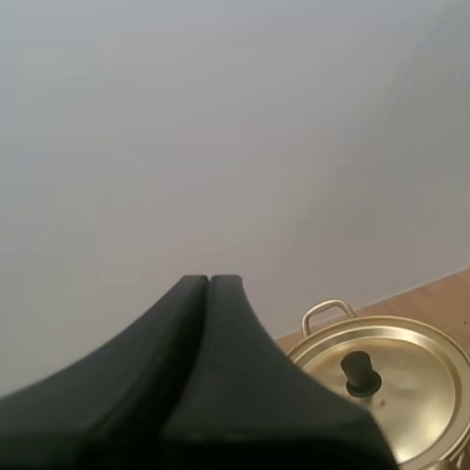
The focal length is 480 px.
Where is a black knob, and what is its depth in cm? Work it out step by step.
Location: (364, 381)
Edge pixels: (353, 351), (367, 395)
Span in the image = √((367 - 353)² + (395 - 351)²) = 46 px
Physical span ≈ 3.3 cm
Distance from the camera = focal length · physical span / span in the image = 480 · 3.3 / 46 = 34.4 cm
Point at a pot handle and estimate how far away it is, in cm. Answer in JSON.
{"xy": [325, 304], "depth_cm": 46.5}
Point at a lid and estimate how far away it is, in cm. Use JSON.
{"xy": [395, 365], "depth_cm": 38.6}
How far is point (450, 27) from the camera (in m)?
0.500
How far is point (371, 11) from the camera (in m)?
0.483
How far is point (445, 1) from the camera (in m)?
0.491
